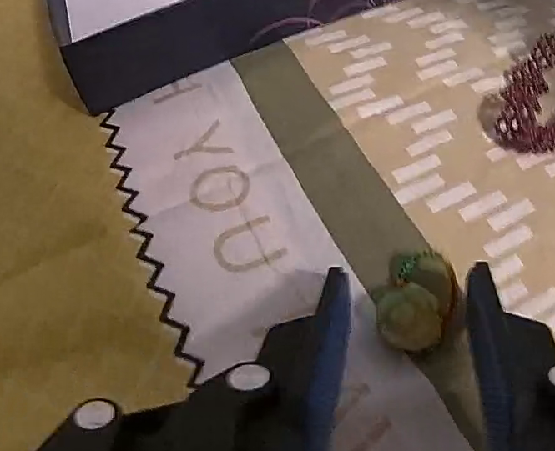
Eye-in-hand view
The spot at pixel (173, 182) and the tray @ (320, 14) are 8.6 cm apart.
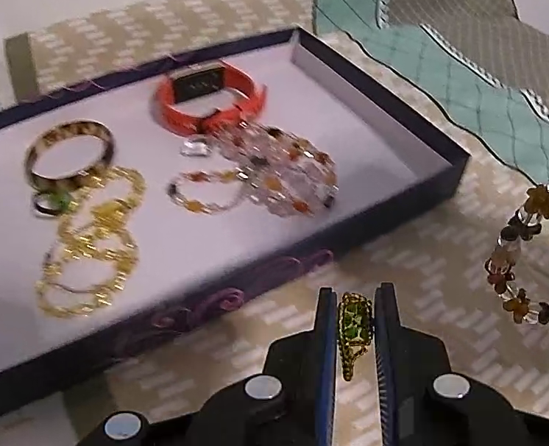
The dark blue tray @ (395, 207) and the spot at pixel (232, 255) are 8.6 cm apart.
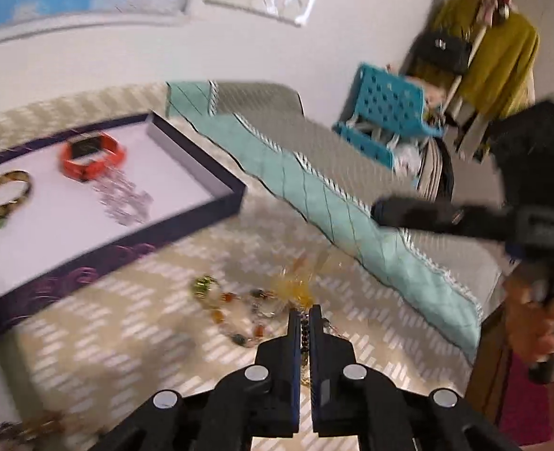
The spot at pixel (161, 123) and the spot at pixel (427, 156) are 104.8 cm apart.
